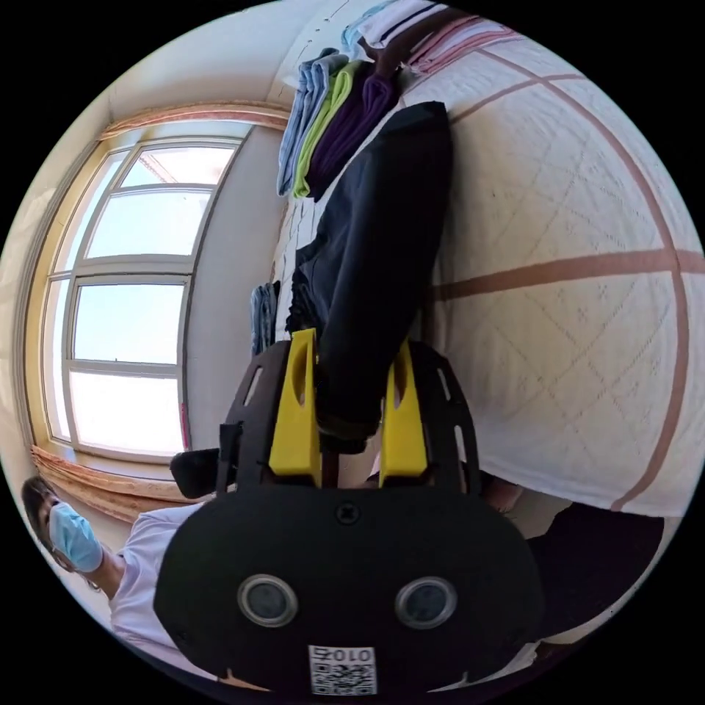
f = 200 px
<question>Distance from camera: which is greater, the surface at (184,322) or the surface at (495,445)?</question>
<answer>The surface at (184,322).</answer>
<question>Between the surface at (272,252) and the surface at (203,318), how far is it?</question>
<answer>652 mm.</answer>
<question>i need the depth for the surface at (222,250)</question>
<answer>1124 mm.</answer>
<question>how far away is the surface at (203,318) from the camera in this shot</question>
<answer>1132 mm.</answer>
<question>If I'm looking through this camera, how far away is the surface at (188,351)?</question>
<answer>1108 mm.</answer>
<question>Estimate, in the real 3D scene, the distance from the surface at (495,445) to the surface at (188,351).</question>
<answer>1550 mm.</answer>
